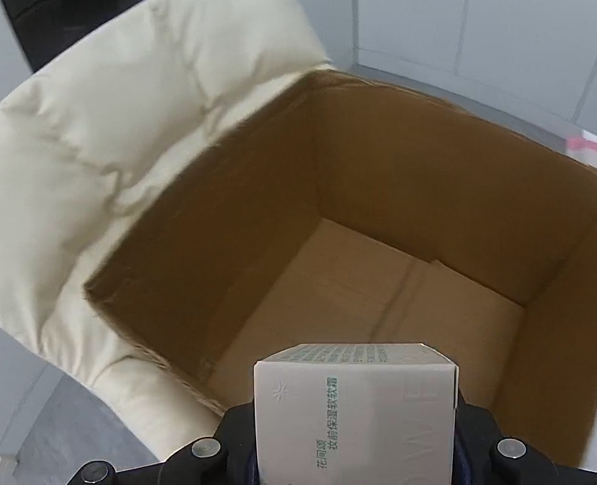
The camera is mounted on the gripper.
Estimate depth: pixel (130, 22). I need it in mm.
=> 351
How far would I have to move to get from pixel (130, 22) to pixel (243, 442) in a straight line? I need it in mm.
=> 435
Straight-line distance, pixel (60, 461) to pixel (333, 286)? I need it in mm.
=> 868
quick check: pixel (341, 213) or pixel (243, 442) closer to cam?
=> pixel (243, 442)
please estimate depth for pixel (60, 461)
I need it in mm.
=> 727
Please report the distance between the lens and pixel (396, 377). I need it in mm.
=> 74
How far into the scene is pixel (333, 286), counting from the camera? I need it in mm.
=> 440
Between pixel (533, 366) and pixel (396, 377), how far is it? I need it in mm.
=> 271
